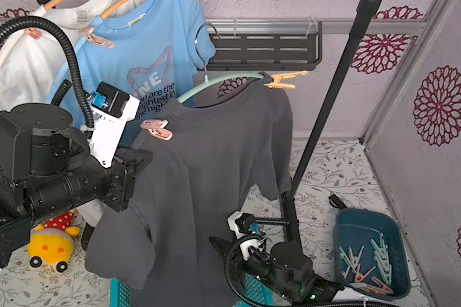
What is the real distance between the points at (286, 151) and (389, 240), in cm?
46.1
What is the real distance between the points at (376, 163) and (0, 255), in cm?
124.7
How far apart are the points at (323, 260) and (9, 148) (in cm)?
87.3
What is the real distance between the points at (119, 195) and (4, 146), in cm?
15.1
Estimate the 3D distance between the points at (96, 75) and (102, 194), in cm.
30.0
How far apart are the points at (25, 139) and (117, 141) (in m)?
0.124
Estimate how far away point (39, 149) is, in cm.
32.8
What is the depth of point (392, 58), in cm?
104.9
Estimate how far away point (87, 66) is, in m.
0.617
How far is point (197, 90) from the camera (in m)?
0.522
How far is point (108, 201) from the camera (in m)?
0.451
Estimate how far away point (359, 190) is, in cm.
110.1
